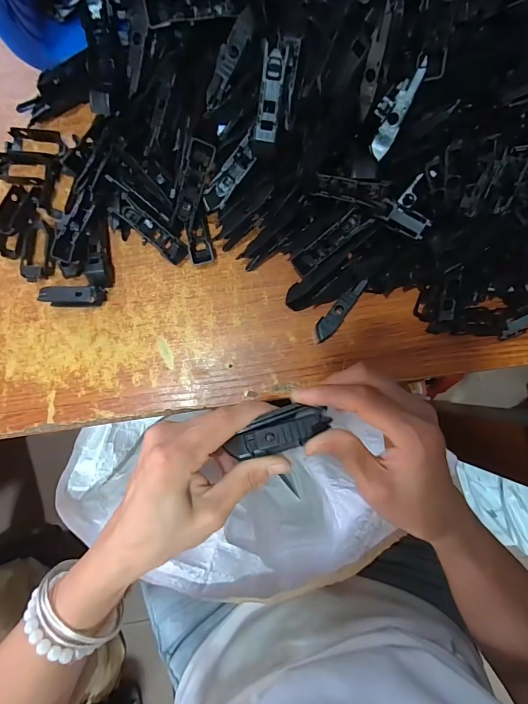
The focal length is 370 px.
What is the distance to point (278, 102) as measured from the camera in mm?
252

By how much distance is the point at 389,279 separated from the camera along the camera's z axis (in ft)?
0.935

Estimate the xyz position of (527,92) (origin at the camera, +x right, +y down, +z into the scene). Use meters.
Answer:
(0.186, -0.183, 0.260)

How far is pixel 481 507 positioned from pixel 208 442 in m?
0.889

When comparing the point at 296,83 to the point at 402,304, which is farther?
the point at 402,304

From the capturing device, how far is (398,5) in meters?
0.234

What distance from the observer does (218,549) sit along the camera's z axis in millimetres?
327

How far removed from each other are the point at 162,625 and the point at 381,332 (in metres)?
0.379

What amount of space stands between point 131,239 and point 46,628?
0.284 meters

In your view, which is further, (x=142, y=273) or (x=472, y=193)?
(x=142, y=273)

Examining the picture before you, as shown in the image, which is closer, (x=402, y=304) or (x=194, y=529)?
(x=194, y=529)

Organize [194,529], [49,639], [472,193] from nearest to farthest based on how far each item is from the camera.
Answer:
[194,529]
[49,639]
[472,193]

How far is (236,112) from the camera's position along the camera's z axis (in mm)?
271

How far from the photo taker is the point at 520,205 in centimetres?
26.3

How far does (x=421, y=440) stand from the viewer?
0.663 feet

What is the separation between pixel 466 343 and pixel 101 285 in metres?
0.311

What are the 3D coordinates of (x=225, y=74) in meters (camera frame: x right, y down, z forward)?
(-0.027, -0.197, 0.262)

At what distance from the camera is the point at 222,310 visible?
315 mm

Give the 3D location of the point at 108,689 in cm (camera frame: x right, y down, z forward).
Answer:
(-33.1, 71.6, 78.2)

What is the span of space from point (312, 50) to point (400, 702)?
0.413 metres

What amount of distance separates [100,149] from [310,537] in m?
0.399

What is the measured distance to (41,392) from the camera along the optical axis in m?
0.307

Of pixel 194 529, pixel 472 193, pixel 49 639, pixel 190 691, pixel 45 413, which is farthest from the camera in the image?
pixel 190 691
